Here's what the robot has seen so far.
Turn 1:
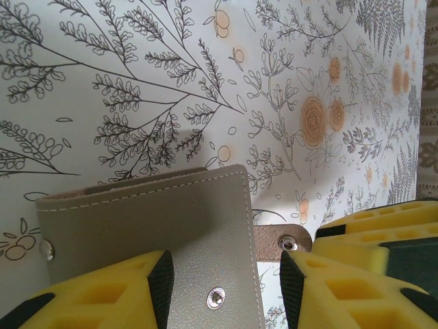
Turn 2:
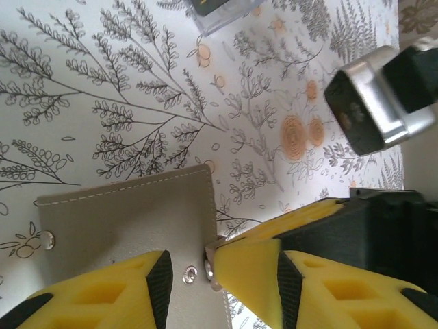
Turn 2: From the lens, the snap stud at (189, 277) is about 12.8 cm away.
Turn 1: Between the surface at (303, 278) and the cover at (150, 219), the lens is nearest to the surface at (303, 278).
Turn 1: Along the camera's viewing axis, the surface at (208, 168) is 13.8 cm out.
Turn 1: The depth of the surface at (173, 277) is 9.5 cm.
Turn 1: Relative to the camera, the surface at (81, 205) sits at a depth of 8.2 cm.
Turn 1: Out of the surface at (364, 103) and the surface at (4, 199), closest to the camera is the surface at (4, 199).
